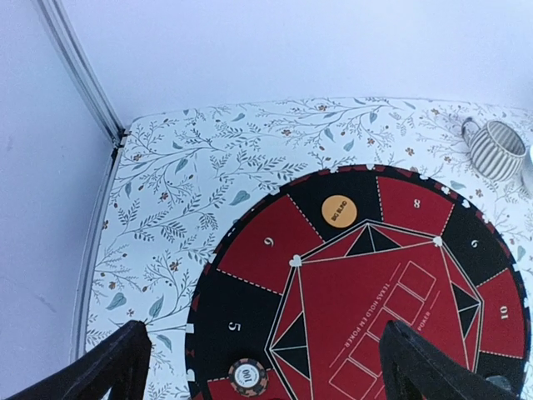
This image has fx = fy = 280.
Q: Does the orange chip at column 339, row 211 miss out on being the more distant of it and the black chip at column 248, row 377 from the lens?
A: No.
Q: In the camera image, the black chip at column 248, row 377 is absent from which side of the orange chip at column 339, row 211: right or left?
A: Right.
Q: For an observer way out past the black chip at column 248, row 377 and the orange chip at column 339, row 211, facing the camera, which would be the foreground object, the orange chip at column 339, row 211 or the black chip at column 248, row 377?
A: The orange chip.
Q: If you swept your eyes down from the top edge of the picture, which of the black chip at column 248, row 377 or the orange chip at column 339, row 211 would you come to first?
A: The orange chip.
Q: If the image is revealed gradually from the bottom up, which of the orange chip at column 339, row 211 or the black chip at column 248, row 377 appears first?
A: The black chip.
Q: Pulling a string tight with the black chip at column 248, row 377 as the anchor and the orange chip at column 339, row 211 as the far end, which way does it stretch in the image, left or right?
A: Right.
